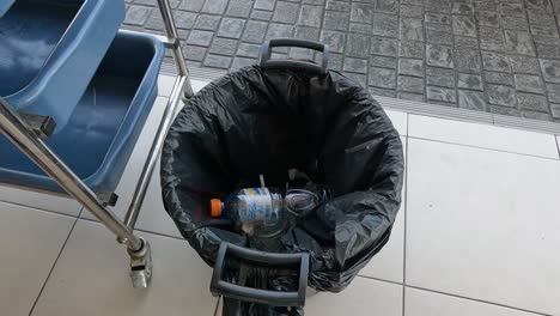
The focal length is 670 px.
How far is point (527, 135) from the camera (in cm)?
172.3
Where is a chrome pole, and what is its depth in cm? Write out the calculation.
Location: (153, 155)
Edge pixels: (121, 241), (182, 77)
Span in the image = √((182 − 121)² + (241 − 77)²) = 175 px
Physical span ≈ 38.2 cm
Distance = focal length × physical span ÷ span in the image = 670 × 38.2 ÷ 175 = 146.3 cm
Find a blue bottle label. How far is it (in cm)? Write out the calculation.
Location: (257, 205)
Edge pixels: (256, 220), (259, 188)
Span in the image = √((259 − 256)² + (220 − 188)²) = 32 px
Physical span ≈ 6.8 cm
Distance = focal length × physical span ÷ span in the image = 670 × 6.8 ÷ 32 = 142.4 cm
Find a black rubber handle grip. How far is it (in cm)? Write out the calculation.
Location: (259, 292)
Edge pixels: (214, 271), (306, 283)
Span in the image = √((306 − 214)² + (283 − 271)²) = 93 px
Physical span ≈ 15.4 cm
Distance = focal length × physical span ÷ span in the image = 670 × 15.4 ÷ 93 = 110.9 cm
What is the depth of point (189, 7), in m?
2.022
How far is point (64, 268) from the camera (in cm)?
151.4
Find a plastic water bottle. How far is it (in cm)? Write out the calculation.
Location: (265, 208)
Edge pixels: (211, 214), (326, 198)
Span in the image = √((326 − 211)² + (214 − 198)²) = 116 px
Physical span ≈ 24.6 cm
Distance = focal length × physical span ÷ span in the image = 670 × 24.6 ÷ 116 = 142.1 cm
